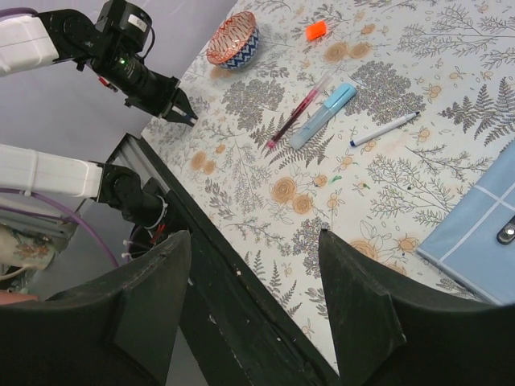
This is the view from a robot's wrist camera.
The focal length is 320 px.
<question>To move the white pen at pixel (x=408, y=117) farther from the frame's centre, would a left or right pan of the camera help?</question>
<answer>left</answer>
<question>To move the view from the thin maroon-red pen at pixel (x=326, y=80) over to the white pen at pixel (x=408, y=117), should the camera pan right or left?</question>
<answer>right</answer>
